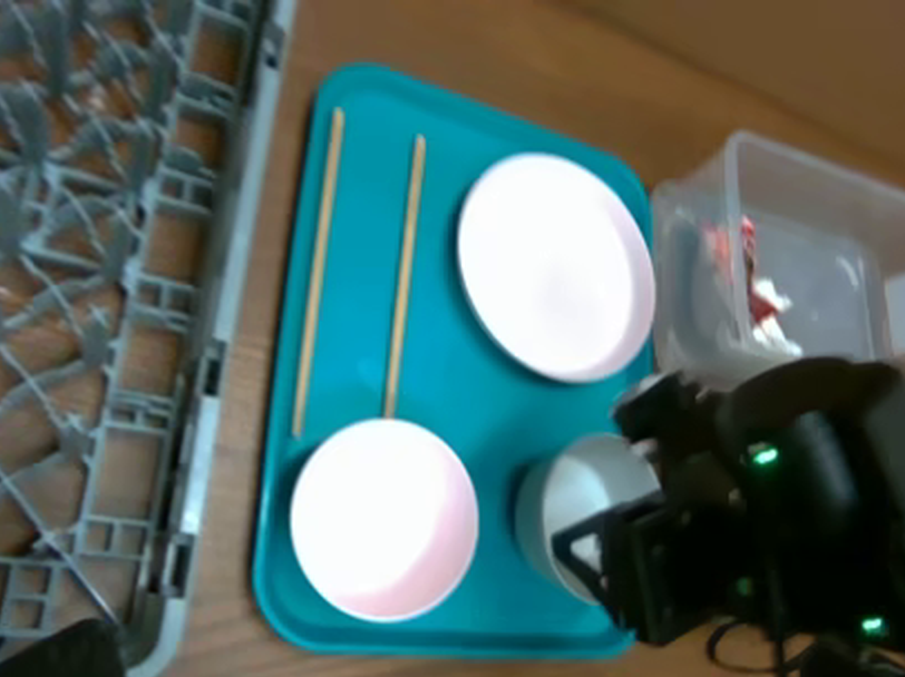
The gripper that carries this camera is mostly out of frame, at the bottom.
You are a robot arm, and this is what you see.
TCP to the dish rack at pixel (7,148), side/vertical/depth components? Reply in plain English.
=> Should be 260 millimeters to the left, 23 millimeters up and 360 millimeters forward.
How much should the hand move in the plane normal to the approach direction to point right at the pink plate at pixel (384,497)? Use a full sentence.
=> It's 50 millimeters to the left and 185 millimeters down in the gripper's frame.
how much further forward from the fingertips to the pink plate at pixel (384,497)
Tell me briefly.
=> Roughly 318 millimeters ahead of the tips.
